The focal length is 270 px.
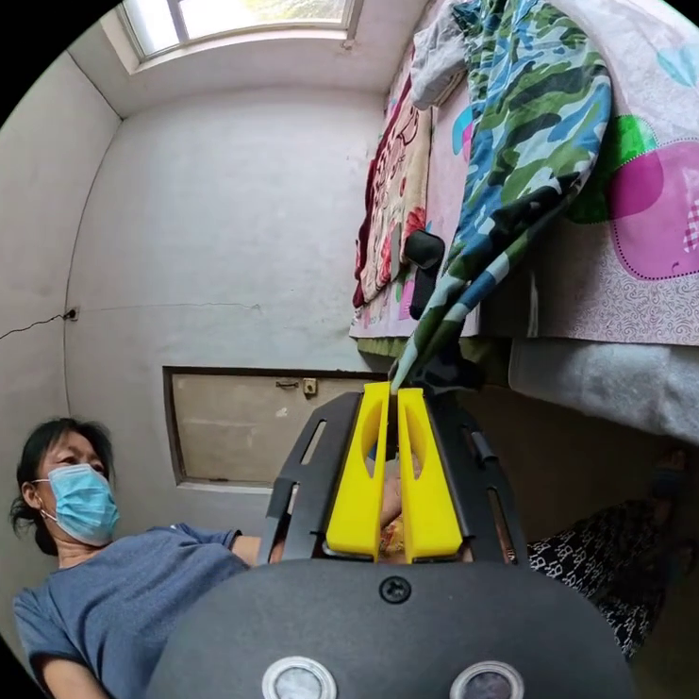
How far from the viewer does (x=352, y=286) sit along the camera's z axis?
2.178 metres

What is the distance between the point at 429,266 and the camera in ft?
2.293

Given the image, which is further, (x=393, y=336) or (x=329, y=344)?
(x=329, y=344)

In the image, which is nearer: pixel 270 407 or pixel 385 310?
pixel 385 310

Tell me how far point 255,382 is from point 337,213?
155.1 cm

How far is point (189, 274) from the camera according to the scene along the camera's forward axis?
1.982 metres

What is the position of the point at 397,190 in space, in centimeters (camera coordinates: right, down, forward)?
(19.7, -73.8, 110.7)

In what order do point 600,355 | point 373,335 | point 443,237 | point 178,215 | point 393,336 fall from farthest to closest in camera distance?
point 178,215
point 373,335
point 393,336
point 443,237
point 600,355

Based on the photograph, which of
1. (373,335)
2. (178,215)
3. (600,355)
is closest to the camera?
(600,355)

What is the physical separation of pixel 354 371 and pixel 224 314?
1.149 m

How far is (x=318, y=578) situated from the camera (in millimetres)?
42

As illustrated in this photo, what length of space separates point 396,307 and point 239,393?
1607 millimetres

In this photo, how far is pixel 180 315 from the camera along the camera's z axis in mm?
1980

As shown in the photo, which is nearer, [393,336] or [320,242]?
[393,336]

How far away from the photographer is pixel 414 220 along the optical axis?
2.695 feet

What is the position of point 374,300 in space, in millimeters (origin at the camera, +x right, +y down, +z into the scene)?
(137, -285, 1527)

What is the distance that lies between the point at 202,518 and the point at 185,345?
62.51 inches

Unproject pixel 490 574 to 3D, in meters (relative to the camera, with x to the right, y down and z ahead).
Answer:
(0.028, 0.046, 0.037)

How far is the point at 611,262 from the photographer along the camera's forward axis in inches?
7.59

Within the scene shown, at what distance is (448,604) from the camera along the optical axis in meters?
0.033

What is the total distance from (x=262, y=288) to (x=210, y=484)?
1778 mm

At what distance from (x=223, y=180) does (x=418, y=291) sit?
225.2cm

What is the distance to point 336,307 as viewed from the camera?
7.093 ft
